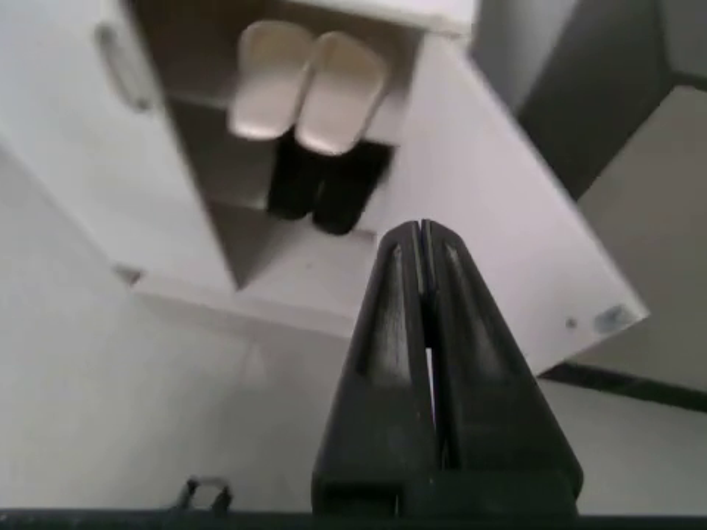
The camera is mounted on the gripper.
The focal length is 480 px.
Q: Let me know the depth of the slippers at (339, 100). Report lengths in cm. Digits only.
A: 58.1
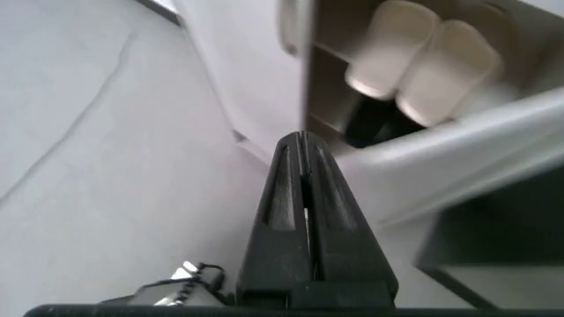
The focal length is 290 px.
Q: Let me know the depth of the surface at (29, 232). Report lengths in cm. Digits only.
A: 97.5
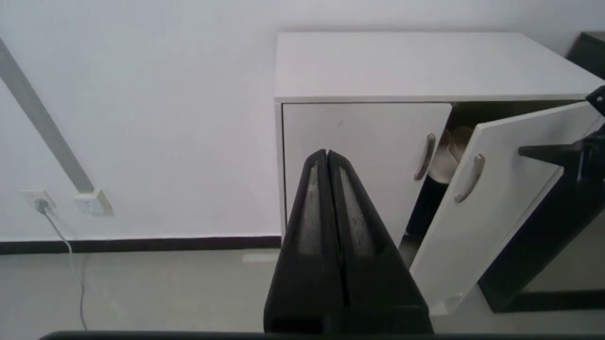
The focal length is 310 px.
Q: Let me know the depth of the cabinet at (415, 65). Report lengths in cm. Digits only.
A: 47.0
